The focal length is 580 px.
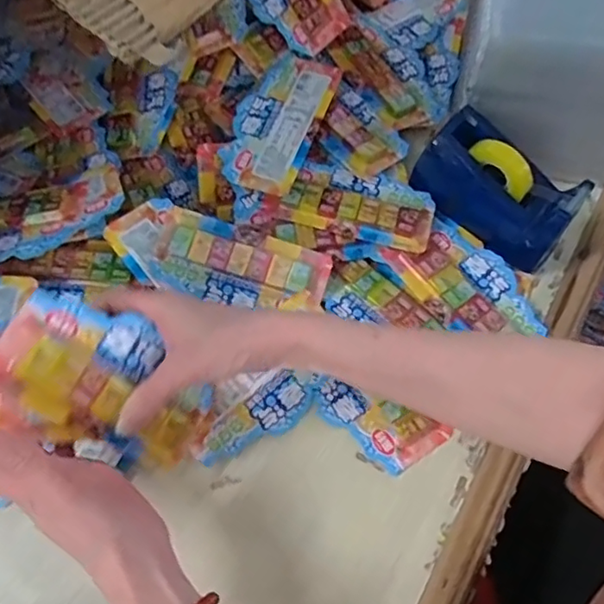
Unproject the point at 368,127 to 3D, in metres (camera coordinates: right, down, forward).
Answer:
(0.063, -0.165, 0.547)

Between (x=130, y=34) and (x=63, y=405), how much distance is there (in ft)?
0.713

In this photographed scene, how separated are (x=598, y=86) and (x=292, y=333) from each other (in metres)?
0.311

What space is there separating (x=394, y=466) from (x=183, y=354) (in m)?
0.187

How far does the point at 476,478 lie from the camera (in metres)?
0.428

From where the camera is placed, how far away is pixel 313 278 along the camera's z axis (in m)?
0.486

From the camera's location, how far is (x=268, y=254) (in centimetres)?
47.8

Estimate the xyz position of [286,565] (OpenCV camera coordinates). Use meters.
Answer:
(-0.011, 0.189, 0.415)

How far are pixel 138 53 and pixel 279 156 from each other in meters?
0.212

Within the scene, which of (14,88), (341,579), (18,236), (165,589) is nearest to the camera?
(165,589)

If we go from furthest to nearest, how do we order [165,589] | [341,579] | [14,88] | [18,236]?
[14,88] → [18,236] → [341,579] → [165,589]

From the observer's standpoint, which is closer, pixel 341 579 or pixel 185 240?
pixel 341 579

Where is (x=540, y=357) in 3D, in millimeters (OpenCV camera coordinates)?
(138, 32, 334)

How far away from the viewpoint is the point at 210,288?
0.483 meters

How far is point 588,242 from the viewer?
505mm

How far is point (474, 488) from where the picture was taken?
1.392 feet

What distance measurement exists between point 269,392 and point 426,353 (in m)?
0.147

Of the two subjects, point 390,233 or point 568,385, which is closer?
point 568,385

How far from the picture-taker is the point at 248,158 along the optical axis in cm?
51.8

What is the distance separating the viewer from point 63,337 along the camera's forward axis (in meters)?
0.354

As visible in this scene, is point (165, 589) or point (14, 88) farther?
point (14, 88)

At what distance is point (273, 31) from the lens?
56.8 cm

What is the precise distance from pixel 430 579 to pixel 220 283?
0.897ft
